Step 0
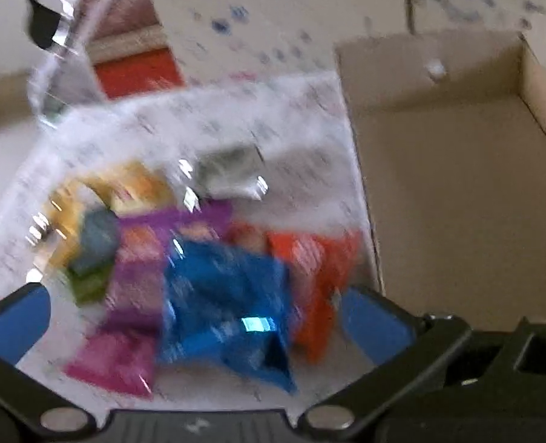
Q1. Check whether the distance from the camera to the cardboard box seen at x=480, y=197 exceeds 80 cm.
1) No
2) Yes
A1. 1

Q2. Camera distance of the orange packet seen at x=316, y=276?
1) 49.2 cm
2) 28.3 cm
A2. 2

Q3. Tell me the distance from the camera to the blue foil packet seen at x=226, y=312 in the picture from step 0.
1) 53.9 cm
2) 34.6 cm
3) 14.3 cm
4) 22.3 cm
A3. 4

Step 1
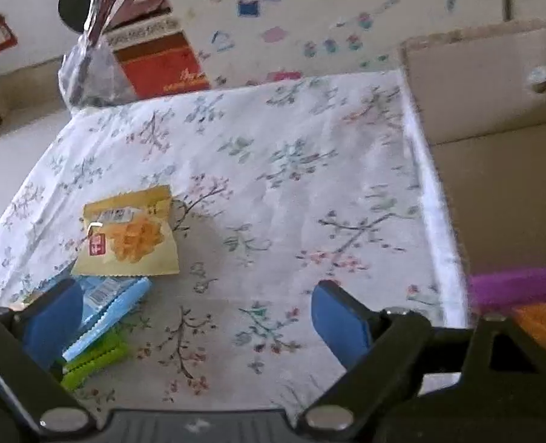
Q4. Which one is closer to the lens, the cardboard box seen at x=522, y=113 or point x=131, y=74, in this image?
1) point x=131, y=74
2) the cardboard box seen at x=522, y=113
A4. 2

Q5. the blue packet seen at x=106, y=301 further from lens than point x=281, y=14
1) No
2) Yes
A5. 1

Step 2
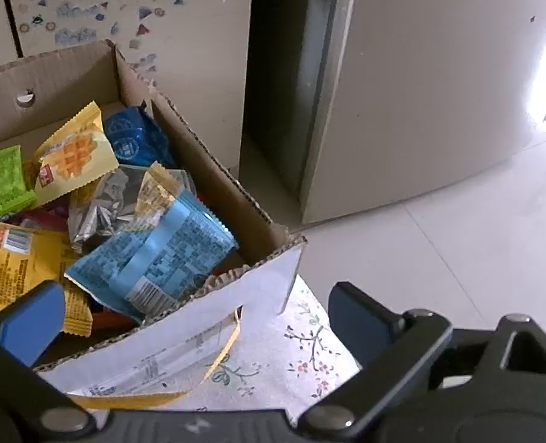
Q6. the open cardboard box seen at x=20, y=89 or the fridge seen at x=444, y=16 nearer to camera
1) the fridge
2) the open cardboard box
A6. 2

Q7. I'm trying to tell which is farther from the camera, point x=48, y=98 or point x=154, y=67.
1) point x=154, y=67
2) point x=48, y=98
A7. 1

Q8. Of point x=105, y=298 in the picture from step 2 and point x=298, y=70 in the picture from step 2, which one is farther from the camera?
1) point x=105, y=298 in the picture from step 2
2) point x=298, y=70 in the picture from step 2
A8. 2

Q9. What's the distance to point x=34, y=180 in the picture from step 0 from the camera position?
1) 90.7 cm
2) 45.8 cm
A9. 2

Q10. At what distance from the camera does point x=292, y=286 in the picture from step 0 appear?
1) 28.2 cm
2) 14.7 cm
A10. 1

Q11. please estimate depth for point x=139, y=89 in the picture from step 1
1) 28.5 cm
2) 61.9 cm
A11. 2

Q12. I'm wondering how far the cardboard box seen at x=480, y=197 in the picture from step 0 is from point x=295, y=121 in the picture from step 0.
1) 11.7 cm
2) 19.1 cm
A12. 2

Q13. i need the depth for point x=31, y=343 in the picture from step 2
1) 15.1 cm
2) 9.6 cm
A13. 2

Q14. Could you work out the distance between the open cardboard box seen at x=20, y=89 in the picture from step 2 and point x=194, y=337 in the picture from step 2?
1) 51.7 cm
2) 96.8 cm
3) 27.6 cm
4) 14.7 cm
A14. 3

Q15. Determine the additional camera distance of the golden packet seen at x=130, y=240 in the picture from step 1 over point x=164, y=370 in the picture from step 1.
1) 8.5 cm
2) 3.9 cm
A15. 2

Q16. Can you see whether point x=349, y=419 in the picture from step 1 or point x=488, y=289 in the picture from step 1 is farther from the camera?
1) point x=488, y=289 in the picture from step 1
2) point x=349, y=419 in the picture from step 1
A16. 1

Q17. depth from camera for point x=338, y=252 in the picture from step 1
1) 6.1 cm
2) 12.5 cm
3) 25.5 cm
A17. 3

